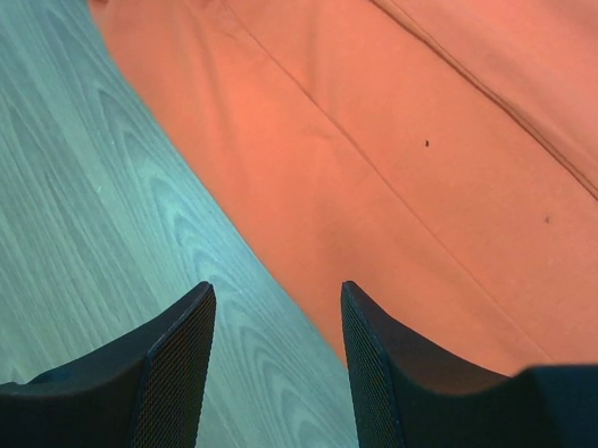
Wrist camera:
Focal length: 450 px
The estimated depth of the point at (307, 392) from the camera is 27 centimeters.
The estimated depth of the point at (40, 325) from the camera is 33 centimeters.
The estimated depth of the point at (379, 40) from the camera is 29 centimeters.
